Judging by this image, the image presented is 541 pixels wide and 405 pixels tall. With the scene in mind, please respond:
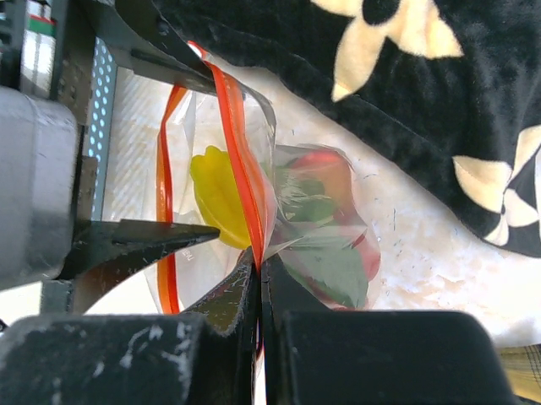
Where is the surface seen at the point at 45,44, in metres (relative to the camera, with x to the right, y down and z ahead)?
(-0.073, -0.053, 0.107)

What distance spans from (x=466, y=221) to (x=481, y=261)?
7.8 cm

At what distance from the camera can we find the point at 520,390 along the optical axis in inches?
11.05

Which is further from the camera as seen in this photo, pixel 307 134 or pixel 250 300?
pixel 307 134

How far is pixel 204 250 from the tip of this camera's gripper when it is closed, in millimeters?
227

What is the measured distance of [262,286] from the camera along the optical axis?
98 millimetres

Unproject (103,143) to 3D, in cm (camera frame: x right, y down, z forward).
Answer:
(-19.7, -7.3, 38.8)

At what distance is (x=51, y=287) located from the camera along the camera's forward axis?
0.12 m

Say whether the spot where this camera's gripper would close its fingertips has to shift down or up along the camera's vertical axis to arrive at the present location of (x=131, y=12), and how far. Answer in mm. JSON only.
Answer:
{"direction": "up", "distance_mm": 95}

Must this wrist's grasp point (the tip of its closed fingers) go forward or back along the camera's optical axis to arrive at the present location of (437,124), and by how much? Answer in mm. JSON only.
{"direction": "forward", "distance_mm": 140}

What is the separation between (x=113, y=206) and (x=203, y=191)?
197 mm

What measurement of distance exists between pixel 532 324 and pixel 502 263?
63 millimetres

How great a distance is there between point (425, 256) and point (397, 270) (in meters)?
0.03

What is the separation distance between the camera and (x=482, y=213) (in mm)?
289

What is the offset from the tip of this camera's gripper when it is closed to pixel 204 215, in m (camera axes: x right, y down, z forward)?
(-0.045, -0.013, 0.096)

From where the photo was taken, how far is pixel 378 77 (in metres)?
0.29

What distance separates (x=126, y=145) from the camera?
0.41 metres

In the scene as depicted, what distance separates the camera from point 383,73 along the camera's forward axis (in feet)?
0.95

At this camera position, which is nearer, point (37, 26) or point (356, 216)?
point (37, 26)

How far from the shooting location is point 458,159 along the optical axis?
0.29 m

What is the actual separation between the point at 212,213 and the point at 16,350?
0.21 meters

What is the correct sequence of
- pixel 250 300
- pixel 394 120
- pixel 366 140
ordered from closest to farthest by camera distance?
pixel 250 300 < pixel 394 120 < pixel 366 140

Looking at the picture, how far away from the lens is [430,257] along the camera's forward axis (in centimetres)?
35.0

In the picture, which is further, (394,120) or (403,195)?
(403,195)

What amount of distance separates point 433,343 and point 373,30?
0.960 ft

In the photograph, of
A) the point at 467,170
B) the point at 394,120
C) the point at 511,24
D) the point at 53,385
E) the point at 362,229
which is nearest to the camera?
the point at 53,385

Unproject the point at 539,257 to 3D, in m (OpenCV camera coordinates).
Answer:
(0.278, 0.054, 0.338)
